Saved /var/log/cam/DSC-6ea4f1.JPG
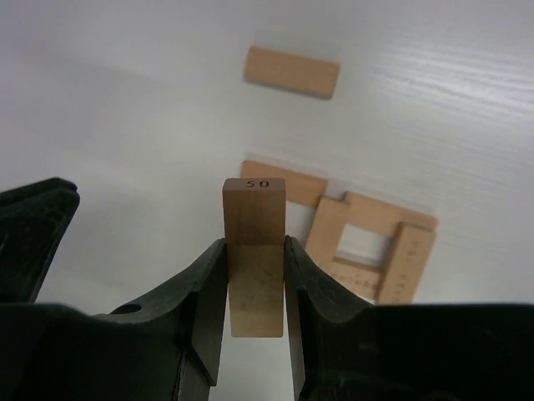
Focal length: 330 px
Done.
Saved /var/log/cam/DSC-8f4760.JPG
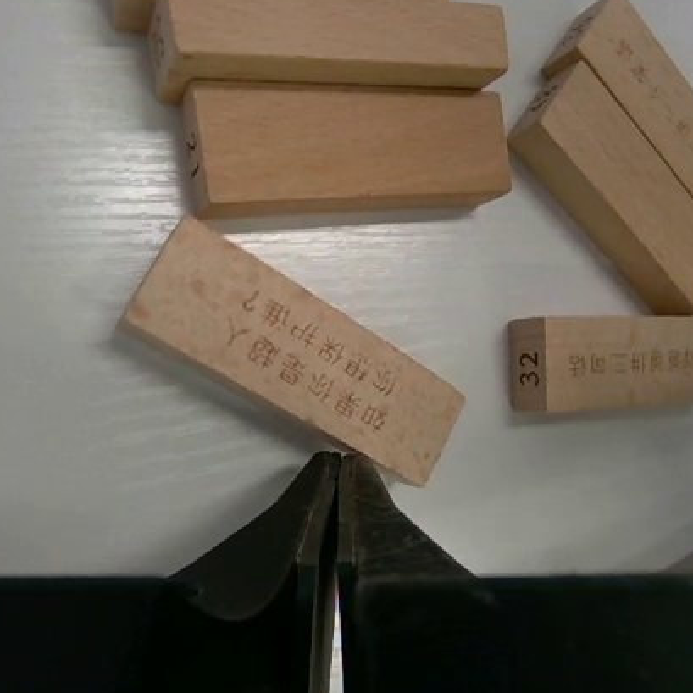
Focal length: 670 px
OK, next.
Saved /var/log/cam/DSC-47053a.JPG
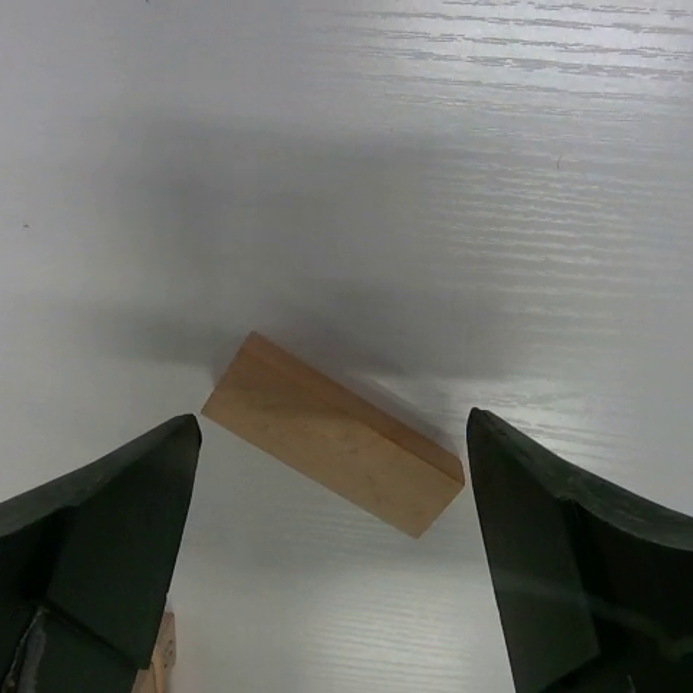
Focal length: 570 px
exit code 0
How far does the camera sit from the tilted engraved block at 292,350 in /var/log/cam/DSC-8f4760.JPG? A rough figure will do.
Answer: 0.14m
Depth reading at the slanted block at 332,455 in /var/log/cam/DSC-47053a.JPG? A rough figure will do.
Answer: 0.16m
